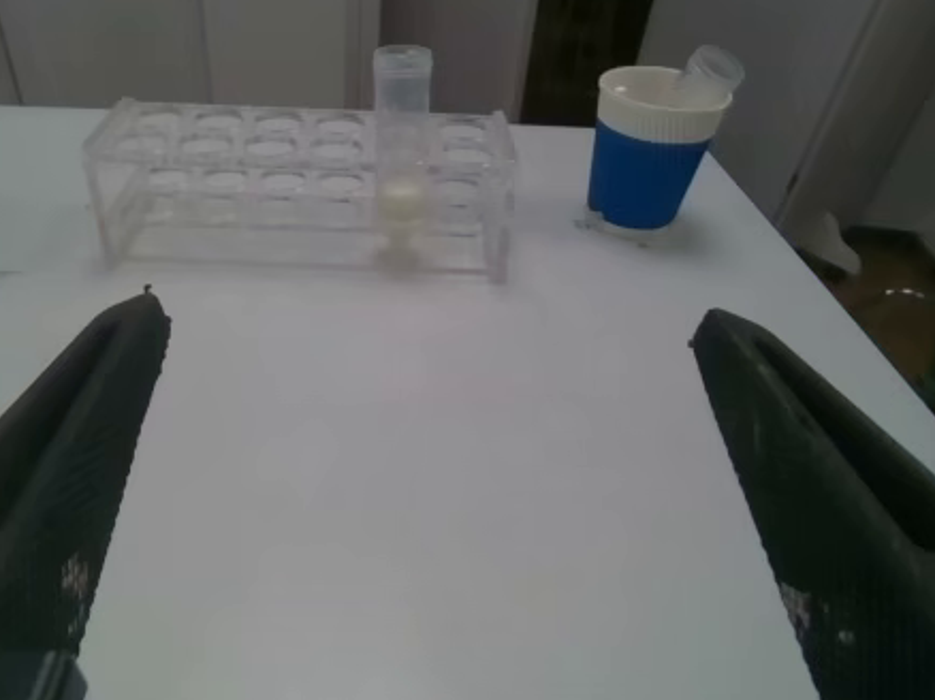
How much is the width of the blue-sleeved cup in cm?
6.5
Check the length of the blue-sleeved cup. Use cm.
10.4
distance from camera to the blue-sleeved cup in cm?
39.4
